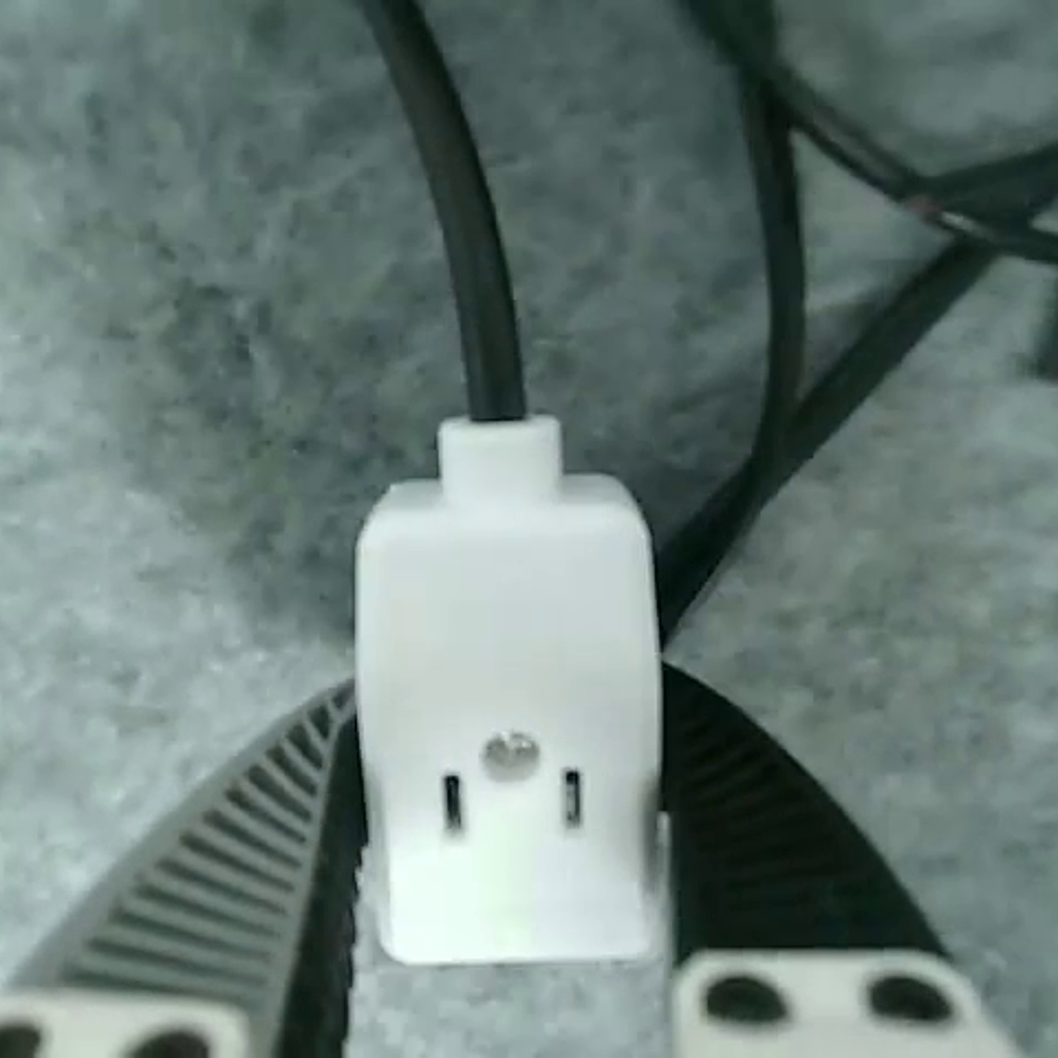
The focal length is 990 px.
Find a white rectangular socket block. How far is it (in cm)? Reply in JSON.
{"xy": [510, 710], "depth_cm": 10.2}
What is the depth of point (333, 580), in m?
0.128
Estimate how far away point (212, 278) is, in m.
0.113
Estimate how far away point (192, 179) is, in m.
0.109
